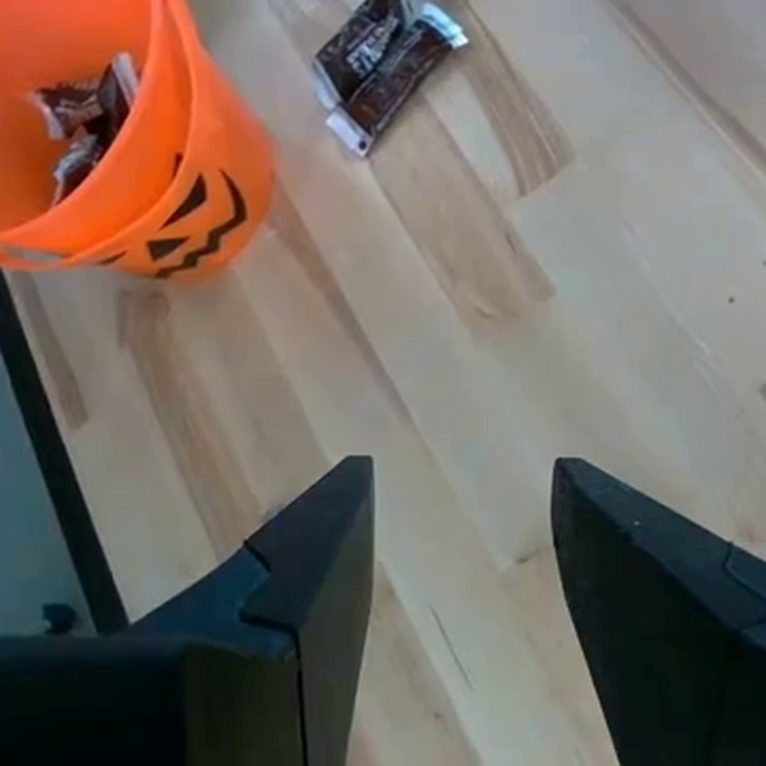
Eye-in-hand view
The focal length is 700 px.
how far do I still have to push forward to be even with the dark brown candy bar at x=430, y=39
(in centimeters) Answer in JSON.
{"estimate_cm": 28.1}
